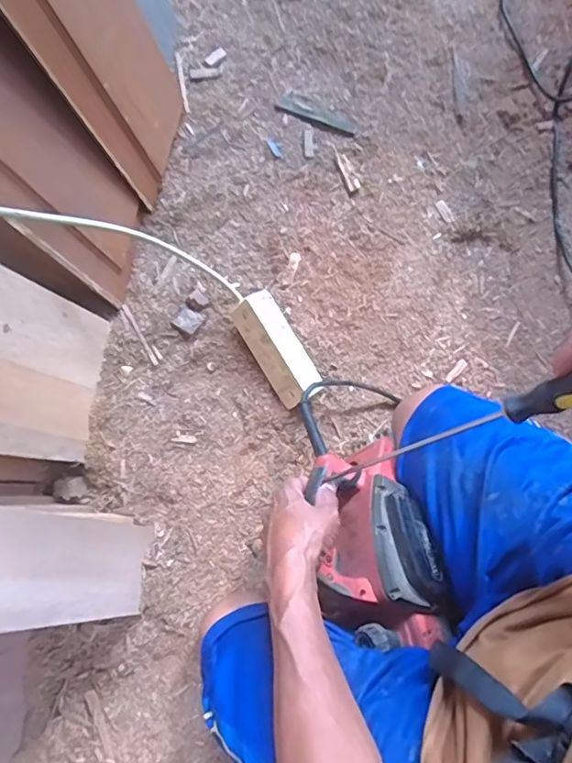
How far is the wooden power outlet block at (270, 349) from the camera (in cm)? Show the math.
Edge pixels: (244, 297), (302, 393)
True size ≈ 15.5 cm
Size in pixels = √((302 − 244)² + (393 − 297)²) = 112 px
Focal length ≈ 530 px
Distance = focal length × true size / size in pixels = 530 × 15.5 / 112 = 73.3 cm
